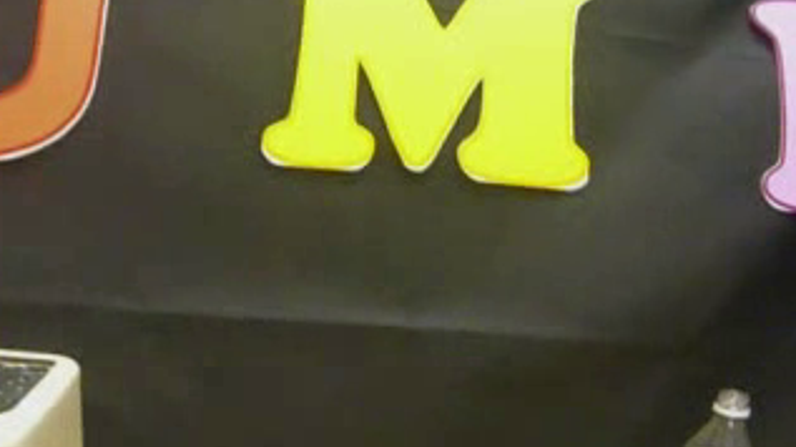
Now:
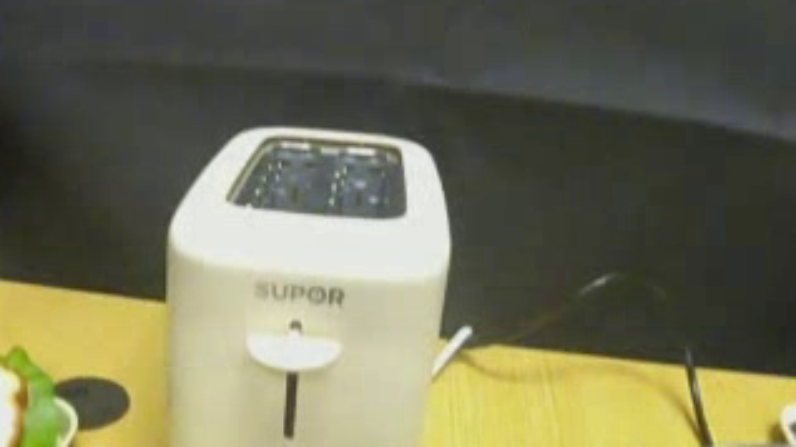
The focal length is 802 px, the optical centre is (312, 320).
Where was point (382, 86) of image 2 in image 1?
[86, 311]
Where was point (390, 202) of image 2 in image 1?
[17, 401]
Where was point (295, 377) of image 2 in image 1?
out of view
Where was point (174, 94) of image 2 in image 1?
out of view
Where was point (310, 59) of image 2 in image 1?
[34, 292]
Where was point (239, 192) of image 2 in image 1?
out of view
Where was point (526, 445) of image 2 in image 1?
out of view
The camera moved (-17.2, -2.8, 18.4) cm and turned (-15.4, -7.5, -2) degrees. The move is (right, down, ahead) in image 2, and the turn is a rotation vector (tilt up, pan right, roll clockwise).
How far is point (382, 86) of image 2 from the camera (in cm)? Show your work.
Same point in image 1: (86, 311)
Lens distortion: too large to triangulate
Depth by eye ≈ 57.0 cm
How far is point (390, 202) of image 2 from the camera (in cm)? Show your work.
Same point in image 1: (17, 401)
Lens distortion: too large to triangulate
Depth by eye ≈ 35.4 cm
